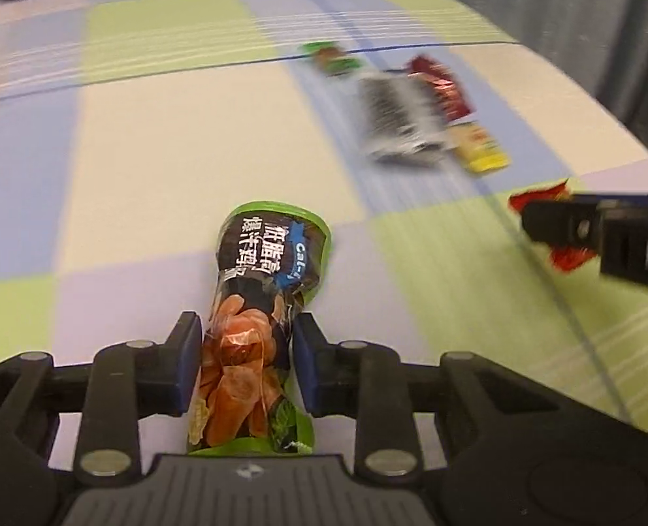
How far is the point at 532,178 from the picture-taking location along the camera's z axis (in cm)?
26.6

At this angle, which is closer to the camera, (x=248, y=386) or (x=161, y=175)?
(x=248, y=386)

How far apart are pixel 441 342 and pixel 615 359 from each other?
0.09 meters

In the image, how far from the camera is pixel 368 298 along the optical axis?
0.659 ft

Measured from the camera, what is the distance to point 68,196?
22.1 cm

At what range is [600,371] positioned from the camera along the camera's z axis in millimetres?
183

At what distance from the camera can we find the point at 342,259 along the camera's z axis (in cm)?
21.4

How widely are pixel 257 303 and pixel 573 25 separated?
1.11m

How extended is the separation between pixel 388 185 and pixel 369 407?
0.596ft

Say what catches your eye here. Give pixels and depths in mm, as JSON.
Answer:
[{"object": "long green sausage packet", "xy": [262, 308], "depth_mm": 151}]

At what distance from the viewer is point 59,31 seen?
1.143 ft

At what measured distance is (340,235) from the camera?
0.22 meters

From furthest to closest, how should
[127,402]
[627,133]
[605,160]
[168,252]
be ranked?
[627,133] → [605,160] → [168,252] → [127,402]

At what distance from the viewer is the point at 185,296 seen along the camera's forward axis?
192 millimetres

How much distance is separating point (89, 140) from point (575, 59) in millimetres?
1111

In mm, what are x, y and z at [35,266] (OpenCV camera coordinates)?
(-127, 4, 190)

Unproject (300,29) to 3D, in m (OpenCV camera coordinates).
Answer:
(-0.015, -0.191, 0.368)

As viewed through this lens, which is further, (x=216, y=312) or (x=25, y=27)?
(x=25, y=27)
